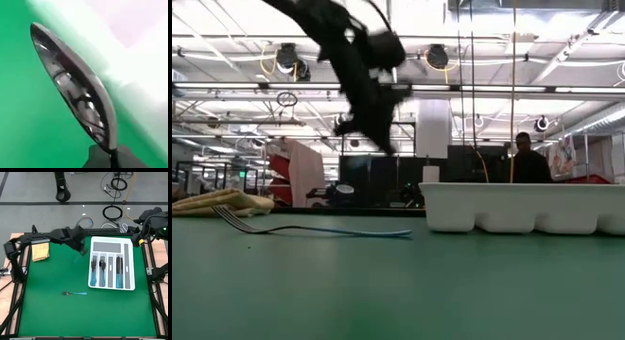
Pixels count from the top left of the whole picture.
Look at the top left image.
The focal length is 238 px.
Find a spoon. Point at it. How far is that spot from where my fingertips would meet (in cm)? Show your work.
Where the fingertips would meet: at (109, 158), depth ≈ 11.0 cm
Spoon: at (72, 92), depth ≈ 9.3 cm
Ahead = object depth - fingertip depth = 9.3 - 11.0 = -1.7 cm
Right of the fingertips ≈ -1.6 cm
Down from the fingertips ≈ -2.9 cm
Straight-line distance = √(ahead² + right² + down²) = √((-1.7)² + (-1.6)² + (-2.9)²) = 3.7 cm
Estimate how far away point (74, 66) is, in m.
0.091
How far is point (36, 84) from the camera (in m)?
0.210
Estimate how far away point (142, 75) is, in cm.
21.9
